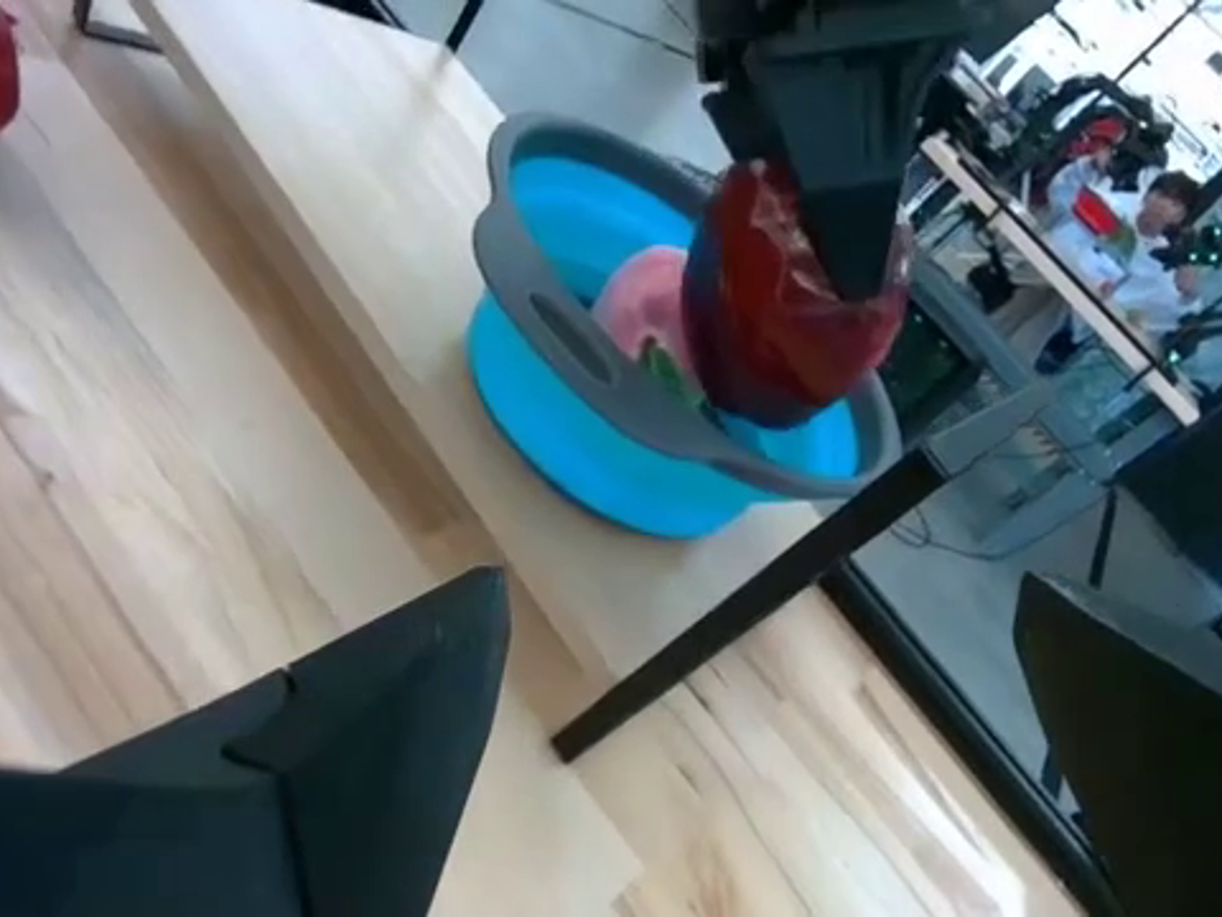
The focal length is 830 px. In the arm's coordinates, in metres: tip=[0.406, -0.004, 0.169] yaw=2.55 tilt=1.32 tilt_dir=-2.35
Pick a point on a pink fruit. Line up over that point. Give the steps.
Pink fruit: at (645, 291)
Going straight down, the gripper lands: below the picture
Error right in the picture ≈ 0.012 m
Error up in the picture ≈ 0.209 m
Picture right, in the arm's axes = (cos(yaw), sin(yaw)) = (cos(2.55), sin(2.55)) = (-0.830, 0.558)
Picture up, in the arm's axes = (-sin(yaw), cos(yaw)) = (-0.558, -0.830)
Move = error right × picture right + error up × picture up = 0.012 × (-0.830, 0.558) + 0.209 × (-0.558, -0.830) = (-0.127, -0.167) m
Target = tip + move = (0.406, -0.004) + (-0.127, -0.167) = (0.279, -0.171) m
Length of the move = √((-0.127)² + (-0.167)²) = 0.210 m
Lined up already (within 0.02 m)? 0.210 ≥ 0.02, so no
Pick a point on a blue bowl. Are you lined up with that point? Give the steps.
Blue bowl: at (612, 419)
Going straight down, the gripper lands: below the picture
Error right in the picture ≈ 0.000 m
Error up in the picture ≈ 0.105 m
Picture right, in the arm's axes = (cos(yaw), sin(yaw)) = (cos(2.55), sin(2.55)) = (-0.830, 0.558)
Picture up, in the arm's axes = (-sin(yaw), cos(yaw)) = (-0.558, -0.830)
Move = error right × picture right + error up × picture up = 0.000 × (-0.830, 0.558) + 0.105 × (-0.558, -0.830) = (-0.059, -0.087) m
Target = tip + move = (0.406, -0.004) + (-0.059, -0.087) = (0.347, -0.091) m
Length of the move = √((-0.059)² + (-0.087)²) = 0.105 m
Lined up (within 0.02 m)? 0.105 ≥ 0.02, so no
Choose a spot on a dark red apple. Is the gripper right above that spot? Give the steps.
Dark red apple: at (793, 291)
Going straight down, the gripper lands: below the picture
Error right in the picture ≈ 0.032 m
Error up in the picture ≈ 0.147 m
Picture right, in the arm's axes = (cos(yaw), sin(yaw)) = (cos(2.55), sin(2.55)) = (-0.830, 0.558)
Picture up, in the arm's axes = (-sin(yaw), cos(yaw)) = (-0.558, -0.830)
Move = error right × picture right + error up × picture up = 0.032 × (-0.830, 0.558) + 0.147 × (-0.558, -0.830) = (-0.109, -0.104) m
Target = tip + move = (0.406, -0.004) + (-0.109, -0.104) = (0.297, -0.108) m
Length of the move = √((-0.109)² + (-0.104)²) = 0.151 m
Lined up (within 0.02 m)? 0.151 ≥ 0.02, so no
